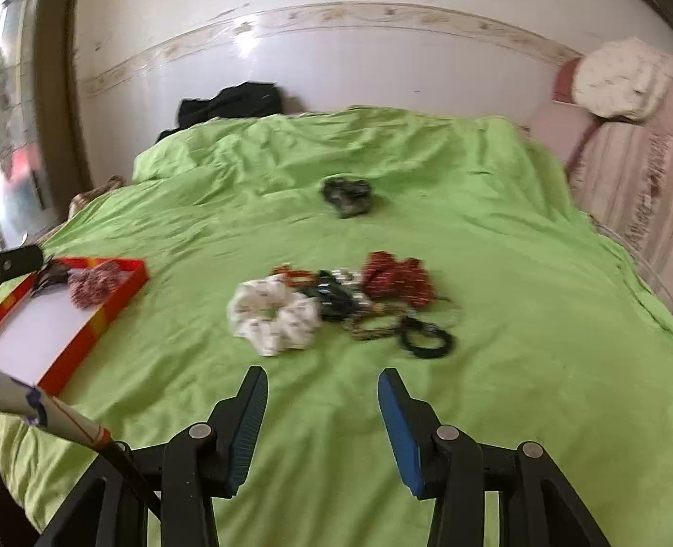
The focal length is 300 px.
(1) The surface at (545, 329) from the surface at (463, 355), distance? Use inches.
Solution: 4.9 in.
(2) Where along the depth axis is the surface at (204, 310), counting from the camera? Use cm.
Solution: 31.2 cm.
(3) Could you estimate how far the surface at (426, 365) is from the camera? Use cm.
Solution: 24.7 cm.
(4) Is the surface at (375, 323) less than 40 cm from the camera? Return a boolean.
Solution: True
